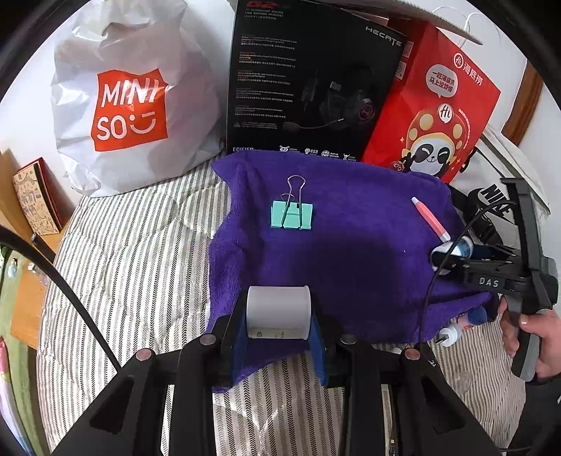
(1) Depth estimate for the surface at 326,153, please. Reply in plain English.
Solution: Maybe 0.293 metres.
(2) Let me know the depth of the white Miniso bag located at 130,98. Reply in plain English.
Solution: Somewhere near 0.123 metres.
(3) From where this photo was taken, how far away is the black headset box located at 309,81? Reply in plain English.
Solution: 0.201 metres, roughly.
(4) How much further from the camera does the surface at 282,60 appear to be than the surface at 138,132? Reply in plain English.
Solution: Roughly 0.024 metres farther from the camera.
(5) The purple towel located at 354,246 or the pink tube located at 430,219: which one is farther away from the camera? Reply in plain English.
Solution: The pink tube is further.
